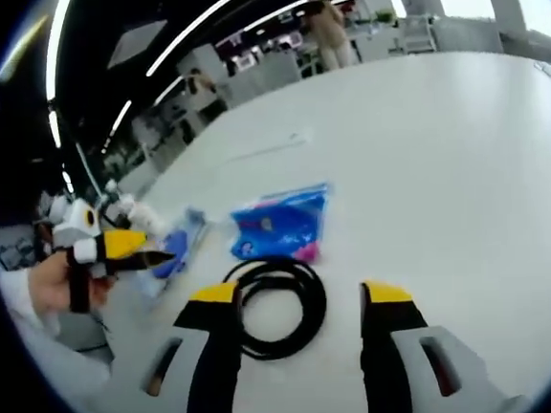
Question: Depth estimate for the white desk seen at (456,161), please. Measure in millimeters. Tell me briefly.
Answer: Close to 177 mm.

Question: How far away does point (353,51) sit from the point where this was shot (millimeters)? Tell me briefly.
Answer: Somewhere near 2028 mm.

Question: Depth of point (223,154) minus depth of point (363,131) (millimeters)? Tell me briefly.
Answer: Around 251 mm deeper.

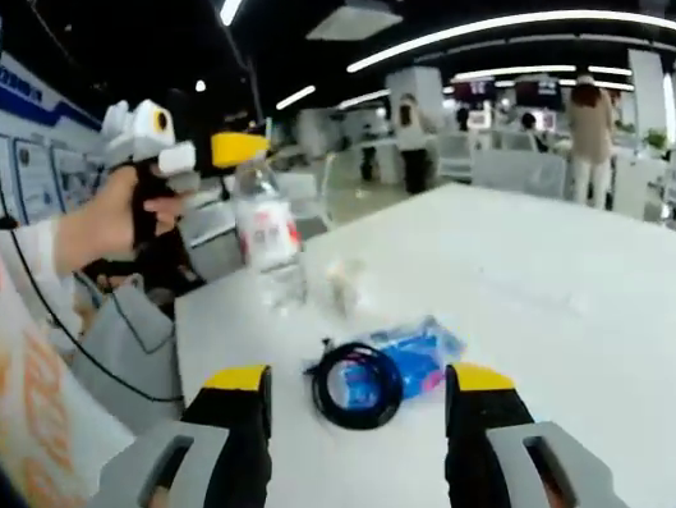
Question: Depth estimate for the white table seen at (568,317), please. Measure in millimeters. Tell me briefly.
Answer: Close to 315 mm.

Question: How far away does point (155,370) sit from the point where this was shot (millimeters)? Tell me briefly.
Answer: Somewhere near 375 mm.

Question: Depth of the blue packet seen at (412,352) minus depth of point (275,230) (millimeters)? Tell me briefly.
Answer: Around 85 mm deeper.

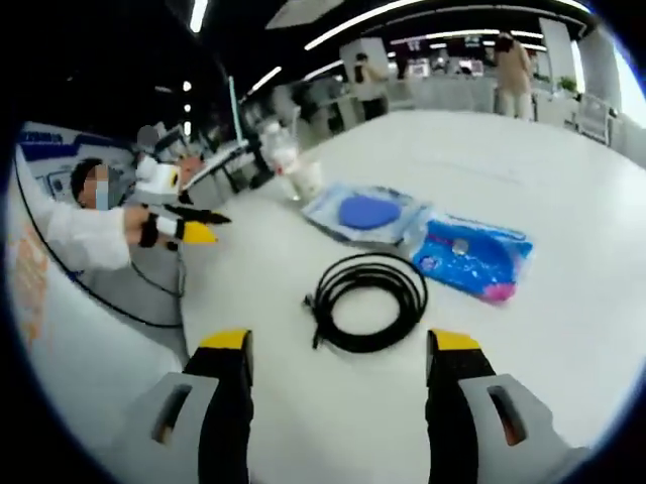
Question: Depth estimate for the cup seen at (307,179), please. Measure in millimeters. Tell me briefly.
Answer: Close to 382 mm.

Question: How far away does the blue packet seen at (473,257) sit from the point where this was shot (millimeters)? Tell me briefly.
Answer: Somewhere near 200 mm.

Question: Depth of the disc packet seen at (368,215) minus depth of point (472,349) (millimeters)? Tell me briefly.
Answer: Around 247 mm deeper.

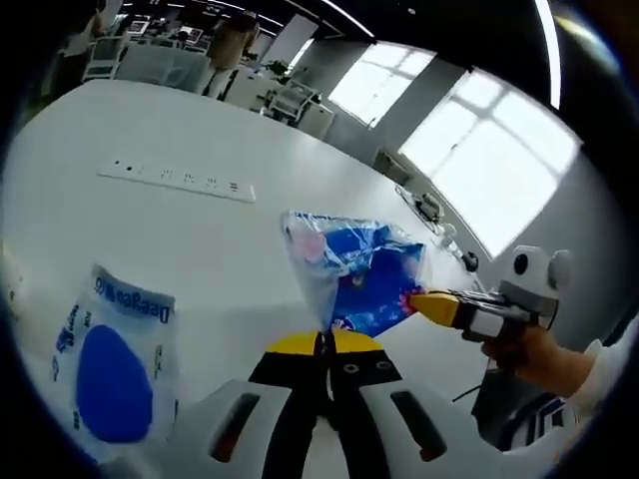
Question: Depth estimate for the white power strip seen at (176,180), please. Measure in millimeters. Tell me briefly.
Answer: Close to 266 mm.

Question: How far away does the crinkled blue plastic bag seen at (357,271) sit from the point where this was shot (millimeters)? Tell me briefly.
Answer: Somewhere near 156 mm.

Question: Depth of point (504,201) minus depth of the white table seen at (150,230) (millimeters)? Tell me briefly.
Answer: Around 1331 mm deeper.

